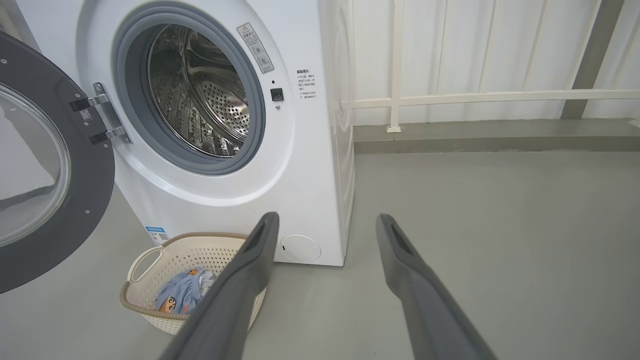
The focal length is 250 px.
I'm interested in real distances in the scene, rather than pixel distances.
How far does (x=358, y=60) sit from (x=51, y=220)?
1.210m

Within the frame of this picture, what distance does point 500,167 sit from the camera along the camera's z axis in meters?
1.003

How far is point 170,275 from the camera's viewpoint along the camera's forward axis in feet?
2.093

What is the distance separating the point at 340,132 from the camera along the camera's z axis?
0.569 meters

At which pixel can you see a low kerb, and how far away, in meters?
(475, 135), 1.154 meters

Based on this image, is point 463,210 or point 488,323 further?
point 463,210

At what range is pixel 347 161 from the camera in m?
0.691

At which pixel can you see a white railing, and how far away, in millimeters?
(450,97), 1170 millimeters

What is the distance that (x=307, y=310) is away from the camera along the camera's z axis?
0.577m

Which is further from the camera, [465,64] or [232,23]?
[465,64]

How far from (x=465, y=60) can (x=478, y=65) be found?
65mm

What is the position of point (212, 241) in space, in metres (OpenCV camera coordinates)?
(-0.281, 0.170, 0.664)

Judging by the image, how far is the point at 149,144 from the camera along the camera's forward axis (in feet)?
1.895

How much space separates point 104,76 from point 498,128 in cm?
149.9

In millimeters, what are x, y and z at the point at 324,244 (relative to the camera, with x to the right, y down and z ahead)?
(17, 165, 609)

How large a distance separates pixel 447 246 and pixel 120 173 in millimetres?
892

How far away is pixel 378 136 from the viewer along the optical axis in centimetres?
125.9

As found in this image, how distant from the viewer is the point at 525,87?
1066 millimetres

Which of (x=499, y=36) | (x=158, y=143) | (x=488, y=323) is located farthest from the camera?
(x=499, y=36)
